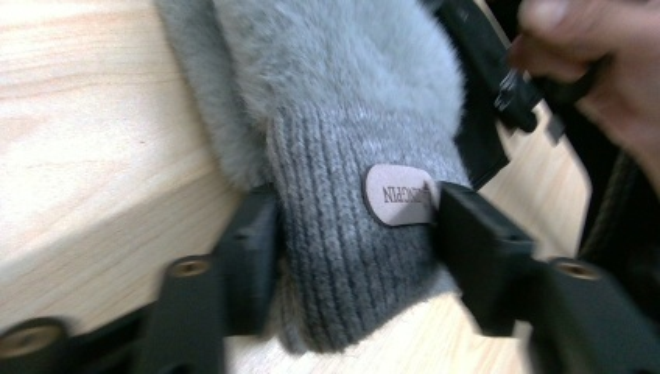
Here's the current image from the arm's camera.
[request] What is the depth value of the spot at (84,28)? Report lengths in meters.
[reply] Around 0.120 meters.
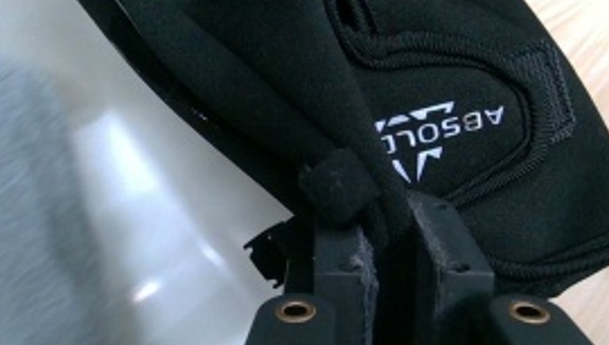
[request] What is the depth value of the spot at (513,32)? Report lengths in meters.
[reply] Around 0.102 meters.
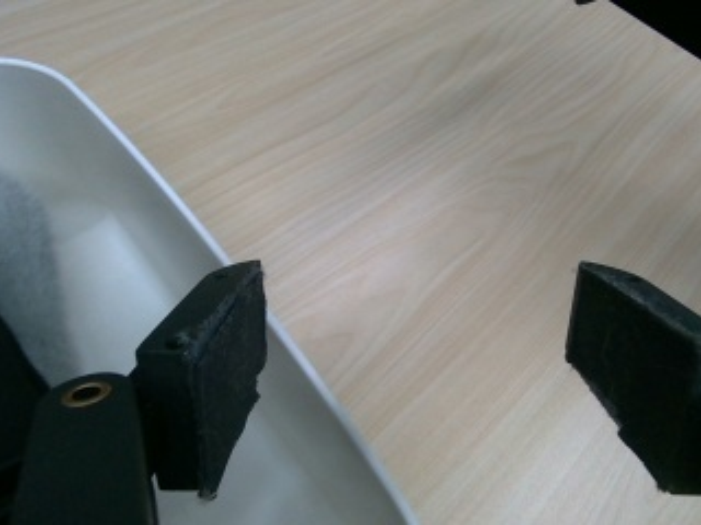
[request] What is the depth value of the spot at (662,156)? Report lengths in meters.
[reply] Around 0.366 meters.
